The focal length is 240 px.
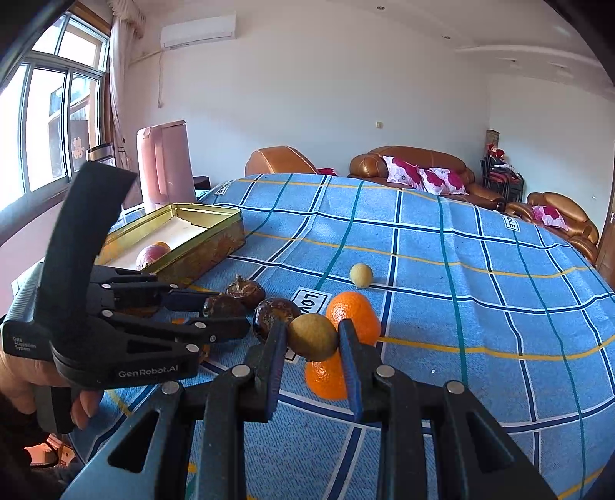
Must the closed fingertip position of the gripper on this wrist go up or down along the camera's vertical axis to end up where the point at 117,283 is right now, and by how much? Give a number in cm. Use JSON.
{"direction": "up", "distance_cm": 2.2}

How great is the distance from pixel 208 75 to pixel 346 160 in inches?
73.73

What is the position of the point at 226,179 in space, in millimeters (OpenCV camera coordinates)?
(-906, -927, 2328)

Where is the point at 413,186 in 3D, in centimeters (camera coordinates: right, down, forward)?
(105.6, -80.2, 216.3)

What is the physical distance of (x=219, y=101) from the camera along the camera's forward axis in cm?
186.2

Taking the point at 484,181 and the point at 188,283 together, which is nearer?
the point at 188,283

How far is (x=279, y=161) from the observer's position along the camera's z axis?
1.336 metres

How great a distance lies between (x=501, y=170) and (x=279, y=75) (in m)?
3.362

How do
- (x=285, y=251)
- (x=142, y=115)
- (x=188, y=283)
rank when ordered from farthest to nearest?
1. (x=142, y=115)
2. (x=285, y=251)
3. (x=188, y=283)

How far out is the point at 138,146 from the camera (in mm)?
372

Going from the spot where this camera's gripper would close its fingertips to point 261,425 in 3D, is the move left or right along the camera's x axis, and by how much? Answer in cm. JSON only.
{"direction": "left", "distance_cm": 3.3}

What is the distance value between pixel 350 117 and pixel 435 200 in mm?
2533

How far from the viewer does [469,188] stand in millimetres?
2592

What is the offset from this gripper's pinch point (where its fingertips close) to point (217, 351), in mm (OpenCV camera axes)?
(-79, 36, 48)

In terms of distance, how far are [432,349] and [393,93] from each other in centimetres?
318.5

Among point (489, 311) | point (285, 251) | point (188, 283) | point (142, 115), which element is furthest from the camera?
point (142, 115)

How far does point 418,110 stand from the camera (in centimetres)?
243.4

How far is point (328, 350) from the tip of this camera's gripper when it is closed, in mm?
22

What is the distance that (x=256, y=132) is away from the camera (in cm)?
216.3

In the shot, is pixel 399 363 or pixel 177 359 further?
pixel 399 363

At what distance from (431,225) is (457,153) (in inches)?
145.35

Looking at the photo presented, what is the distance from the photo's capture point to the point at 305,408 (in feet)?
0.455

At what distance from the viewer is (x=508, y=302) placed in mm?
215

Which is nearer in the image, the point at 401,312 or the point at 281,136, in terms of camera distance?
the point at 401,312

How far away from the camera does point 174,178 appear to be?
0.430 metres

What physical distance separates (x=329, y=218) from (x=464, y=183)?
318.1cm

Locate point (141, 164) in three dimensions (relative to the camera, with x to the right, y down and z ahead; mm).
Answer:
(-379, -225, 394)
